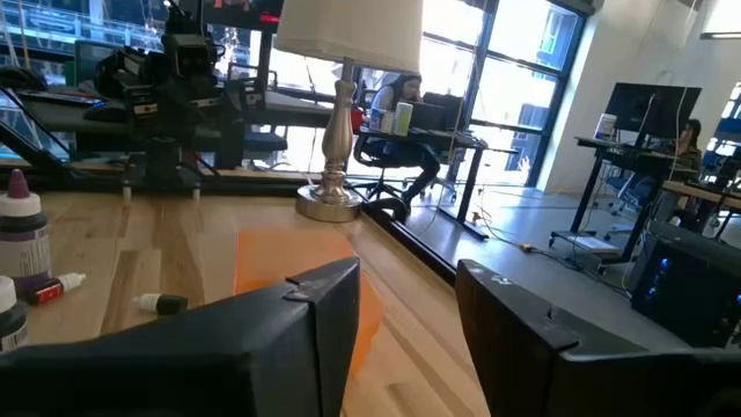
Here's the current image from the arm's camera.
If you slide a sheet of paper down over the printed photo from its top edge, which of the bottle seen at column 24, row 231 or the white cap seen at column 8, row 299 gets hidden first?
Options: the white cap | the bottle
the bottle

If this picture were rotated 90 degrees clockwise, which of the white cap seen at column 8, row 299 or the bottle seen at column 24, row 231 would be further left?
Options: the bottle | the white cap
the white cap

Suppose the bottle seen at column 24, row 231 and the white cap seen at column 8, row 299 were shifted, keeping their distances from the camera, so it looked straight through both. Which would be at the back, the white cap seen at column 8, row 299 or the bottle seen at column 24, row 231?
Options: the white cap | the bottle
the bottle

